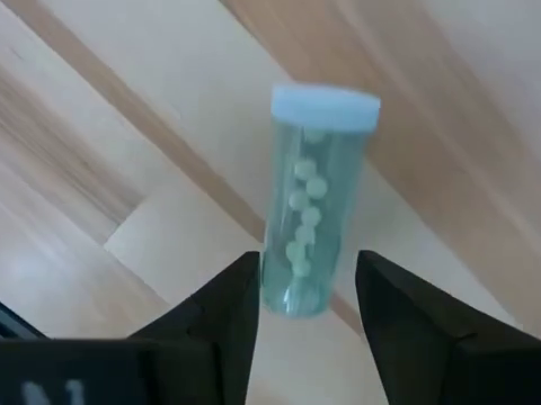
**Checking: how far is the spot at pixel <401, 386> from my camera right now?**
7.5 cm.

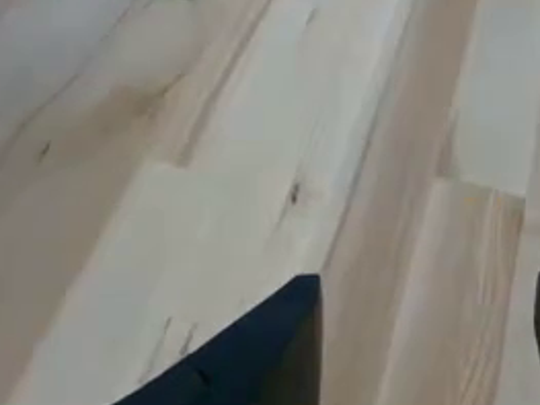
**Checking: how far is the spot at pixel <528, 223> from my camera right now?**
28.5 cm.

